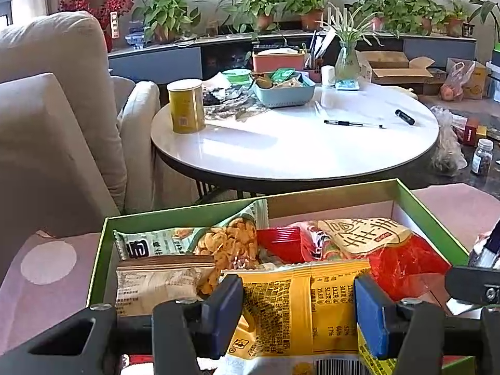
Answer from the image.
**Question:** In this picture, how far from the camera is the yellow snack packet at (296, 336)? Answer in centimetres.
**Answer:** 13.1 centimeters.

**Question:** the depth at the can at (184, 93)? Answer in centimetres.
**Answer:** 86.4 centimeters.

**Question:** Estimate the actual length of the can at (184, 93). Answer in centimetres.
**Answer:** 13.1 centimeters.

